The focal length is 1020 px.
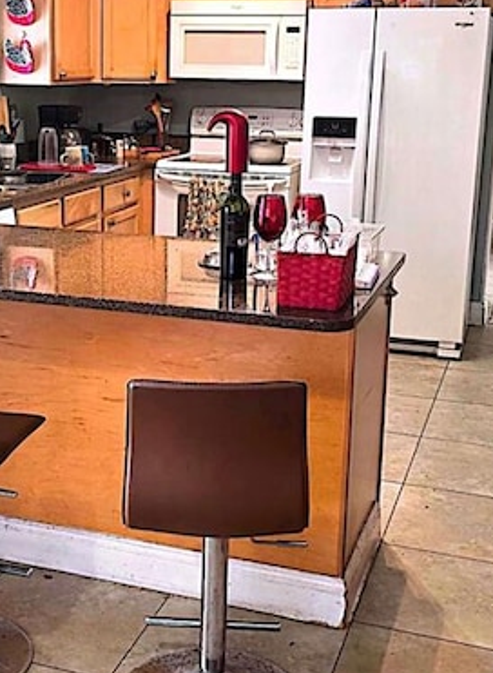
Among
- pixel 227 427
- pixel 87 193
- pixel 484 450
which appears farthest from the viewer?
pixel 87 193

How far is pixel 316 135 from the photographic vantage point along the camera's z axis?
215 inches

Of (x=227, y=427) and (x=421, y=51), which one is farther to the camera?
(x=421, y=51)

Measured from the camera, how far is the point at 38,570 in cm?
315

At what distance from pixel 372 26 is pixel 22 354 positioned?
3.05 meters

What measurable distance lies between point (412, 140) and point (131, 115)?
1944mm

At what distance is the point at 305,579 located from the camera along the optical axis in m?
2.94

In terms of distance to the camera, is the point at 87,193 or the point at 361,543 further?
the point at 87,193

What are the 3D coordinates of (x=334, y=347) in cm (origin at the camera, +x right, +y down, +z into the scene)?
(23, 3, 275)

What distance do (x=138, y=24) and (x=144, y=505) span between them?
425 cm

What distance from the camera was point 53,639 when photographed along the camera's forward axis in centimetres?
278

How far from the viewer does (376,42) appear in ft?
17.2

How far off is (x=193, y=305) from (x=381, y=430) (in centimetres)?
111

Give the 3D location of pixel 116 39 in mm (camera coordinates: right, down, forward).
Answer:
(-751, -1722, 5780)

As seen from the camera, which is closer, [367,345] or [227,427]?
[227,427]

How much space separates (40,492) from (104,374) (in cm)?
47

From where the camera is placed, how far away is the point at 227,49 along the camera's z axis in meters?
5.82

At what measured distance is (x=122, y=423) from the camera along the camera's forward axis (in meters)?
2.98

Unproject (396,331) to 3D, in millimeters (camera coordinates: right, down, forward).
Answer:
(796, -33, 5594)

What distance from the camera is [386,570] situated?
10.7ft

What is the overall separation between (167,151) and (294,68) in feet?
3.15

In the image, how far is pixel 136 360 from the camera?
2.91 meters

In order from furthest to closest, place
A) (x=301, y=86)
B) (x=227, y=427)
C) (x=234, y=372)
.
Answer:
(x=301, y=86), (x=234, y=372), (x=227, y=427)
